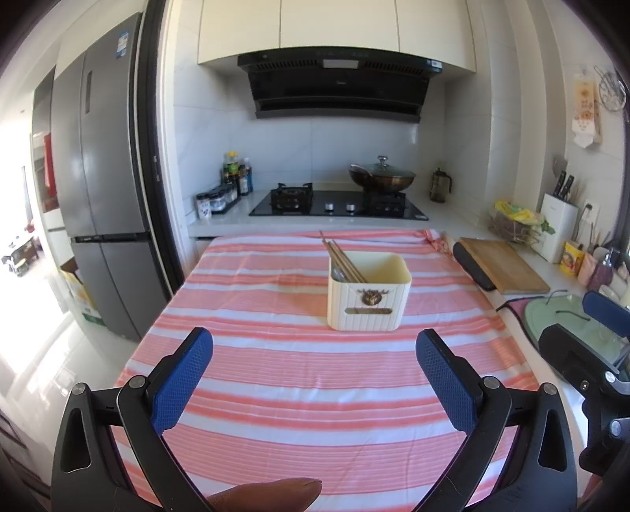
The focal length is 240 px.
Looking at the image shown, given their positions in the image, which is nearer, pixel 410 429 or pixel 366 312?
pixel 410 429

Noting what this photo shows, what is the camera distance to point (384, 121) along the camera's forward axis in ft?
3.829

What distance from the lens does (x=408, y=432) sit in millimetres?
287

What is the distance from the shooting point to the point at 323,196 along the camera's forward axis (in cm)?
121.3

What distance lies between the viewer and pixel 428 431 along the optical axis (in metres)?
0.281

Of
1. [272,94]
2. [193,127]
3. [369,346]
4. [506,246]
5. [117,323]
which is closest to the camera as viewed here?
[369,346]

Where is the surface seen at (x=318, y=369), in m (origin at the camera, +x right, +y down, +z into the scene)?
(0.010, 0.198, 0.413)

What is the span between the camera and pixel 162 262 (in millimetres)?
917

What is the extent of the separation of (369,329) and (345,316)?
0.212 feet

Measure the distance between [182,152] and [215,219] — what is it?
323 mm

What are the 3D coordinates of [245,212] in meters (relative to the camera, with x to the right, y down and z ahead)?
(-0.293, -0.212, 1.026)

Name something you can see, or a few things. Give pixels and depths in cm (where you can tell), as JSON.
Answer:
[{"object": "pink-and-white striped cloth", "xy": [315, 393], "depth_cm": 36.7}, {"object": "grey fridge", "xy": [106, 189]}, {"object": "cream ribbed utensil holder", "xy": [368, 295], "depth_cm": 44.6}, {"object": "gas hob", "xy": [338, 203]}, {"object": "lidded wok", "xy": [380, 177], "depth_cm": 94.0}]

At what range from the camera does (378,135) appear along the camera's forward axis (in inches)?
47.63

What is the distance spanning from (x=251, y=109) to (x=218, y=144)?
296mm

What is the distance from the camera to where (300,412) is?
33.3 cm

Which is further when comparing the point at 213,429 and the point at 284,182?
the point at 284,182

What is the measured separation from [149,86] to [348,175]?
3.691ft

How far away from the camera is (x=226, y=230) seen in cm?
90.5
